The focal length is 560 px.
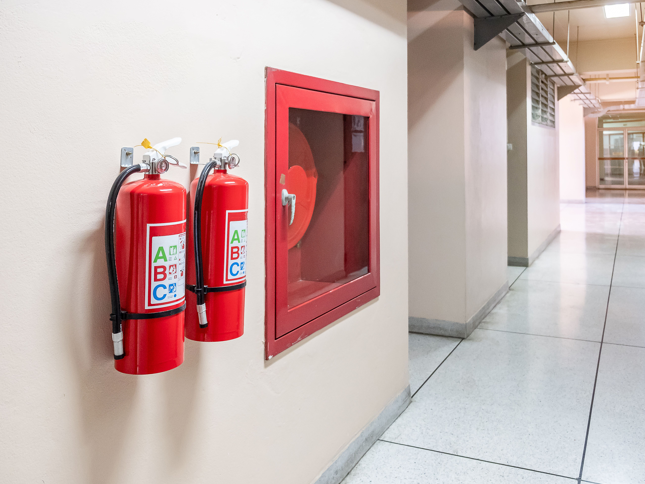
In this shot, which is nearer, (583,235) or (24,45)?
(24,45)

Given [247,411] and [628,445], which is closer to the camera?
[247,411]

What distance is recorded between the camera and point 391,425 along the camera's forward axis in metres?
2.76

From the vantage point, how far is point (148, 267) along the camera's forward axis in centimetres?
118

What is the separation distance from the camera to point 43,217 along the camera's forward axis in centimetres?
113

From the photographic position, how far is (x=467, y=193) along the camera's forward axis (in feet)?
13.2

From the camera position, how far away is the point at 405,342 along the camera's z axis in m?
2.91

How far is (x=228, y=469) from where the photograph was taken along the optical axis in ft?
5.51

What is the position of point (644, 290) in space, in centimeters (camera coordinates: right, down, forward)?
(314, 47, 534)

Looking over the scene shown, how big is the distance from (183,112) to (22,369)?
2.35 feet

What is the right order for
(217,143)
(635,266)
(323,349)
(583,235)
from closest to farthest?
(217,143), (323,349), (635,266), (583,235)

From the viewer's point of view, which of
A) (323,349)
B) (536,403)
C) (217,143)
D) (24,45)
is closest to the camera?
(24,45)

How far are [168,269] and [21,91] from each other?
439mm

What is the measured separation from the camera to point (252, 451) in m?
1.78

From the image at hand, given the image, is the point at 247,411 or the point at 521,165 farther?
the point at 521,165

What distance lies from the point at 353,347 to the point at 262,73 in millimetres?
1205

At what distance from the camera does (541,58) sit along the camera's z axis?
5.83 meters

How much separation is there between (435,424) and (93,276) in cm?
205

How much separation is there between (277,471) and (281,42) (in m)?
1.43

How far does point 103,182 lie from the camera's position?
1.24 metres

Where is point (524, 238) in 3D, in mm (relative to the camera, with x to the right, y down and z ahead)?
(2414, -47, 6578)

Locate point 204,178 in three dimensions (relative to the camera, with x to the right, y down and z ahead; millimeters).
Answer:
(-294, -157, 1401)

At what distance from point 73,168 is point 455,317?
11.1 feet
